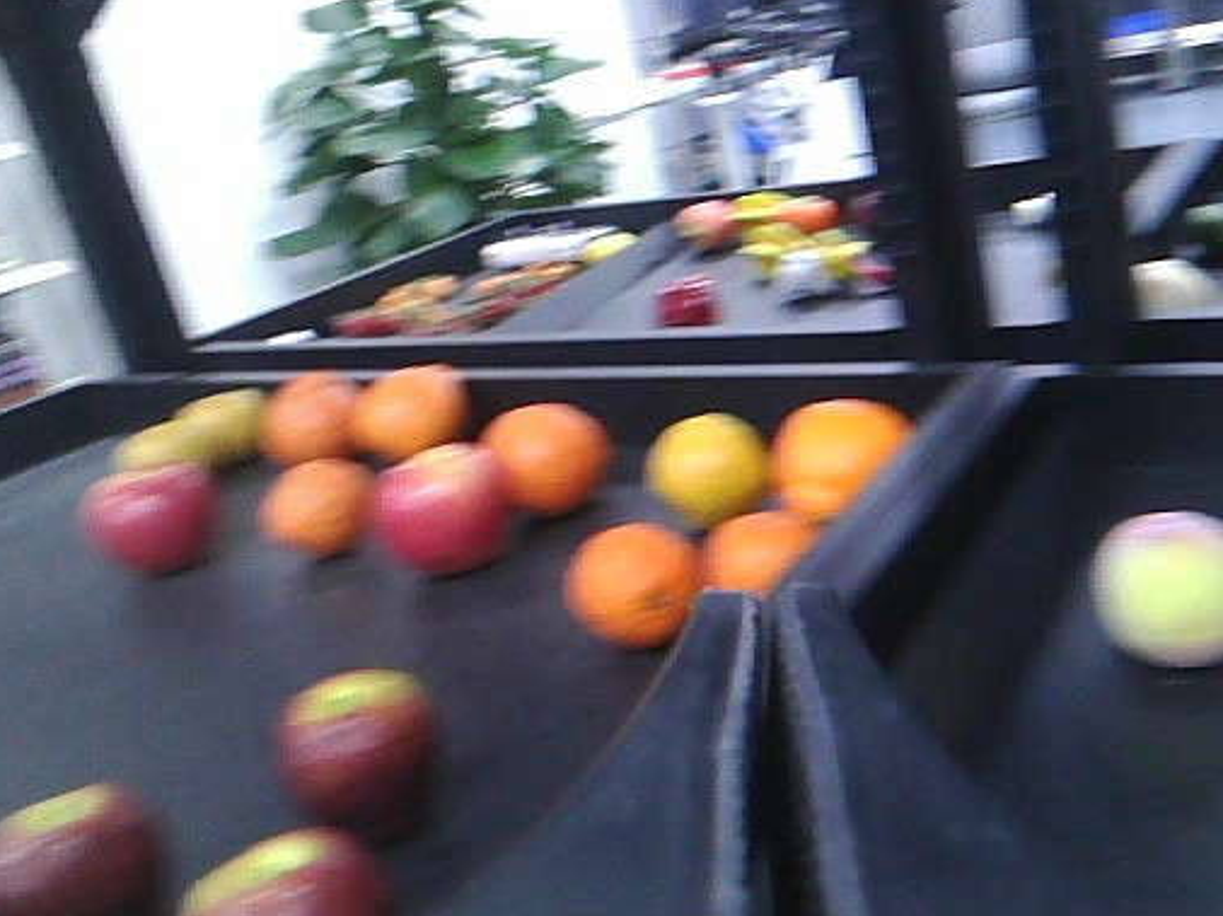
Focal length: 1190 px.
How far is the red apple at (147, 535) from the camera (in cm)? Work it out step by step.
Physical size ~ 8.2 cm
Endpoints: (147, 470), (147, 571)
Apparent size = 571 - 470 = 101 px
Distance = focal length * physical size / apparent size = 1190 * 8.2 / 101 = 96.6 cm
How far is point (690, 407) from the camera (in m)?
1.039
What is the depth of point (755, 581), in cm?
68.0
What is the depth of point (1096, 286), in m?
0.853
